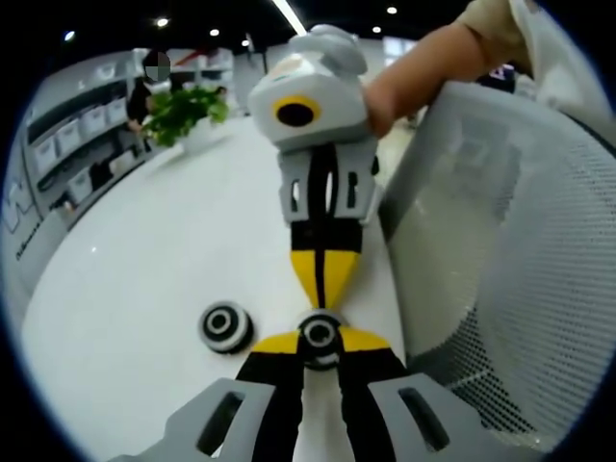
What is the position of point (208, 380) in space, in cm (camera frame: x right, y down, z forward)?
(-8.1, 11.0, 11.0)

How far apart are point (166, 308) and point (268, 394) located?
0.176 meters

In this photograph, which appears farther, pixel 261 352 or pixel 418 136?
pixel 418 136

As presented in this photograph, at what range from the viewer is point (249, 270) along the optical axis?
0.194 meters

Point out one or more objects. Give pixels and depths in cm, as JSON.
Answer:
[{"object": "wheel", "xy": [320, 333], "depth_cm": 12.6}]

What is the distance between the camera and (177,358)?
0.121 m

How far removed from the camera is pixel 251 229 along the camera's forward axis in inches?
9.62

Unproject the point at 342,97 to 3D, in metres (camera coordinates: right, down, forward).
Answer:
(0.015, -0.079, 0.098)

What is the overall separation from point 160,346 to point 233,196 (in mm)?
253

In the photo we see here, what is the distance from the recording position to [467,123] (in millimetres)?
142

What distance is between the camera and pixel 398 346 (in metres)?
0.126

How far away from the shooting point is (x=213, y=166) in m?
0.472

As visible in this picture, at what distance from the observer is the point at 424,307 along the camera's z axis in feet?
0.552

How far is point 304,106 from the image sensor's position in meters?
0.102

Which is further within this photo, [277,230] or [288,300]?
[277,230]

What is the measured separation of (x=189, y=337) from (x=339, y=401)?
13.3 centimetres

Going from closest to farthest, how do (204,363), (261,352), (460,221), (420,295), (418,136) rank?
1. (261,352)
2. (204,363)
3. (460,221)
4. (420,295)
5. (418,136)

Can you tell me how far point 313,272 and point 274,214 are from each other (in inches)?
5.66
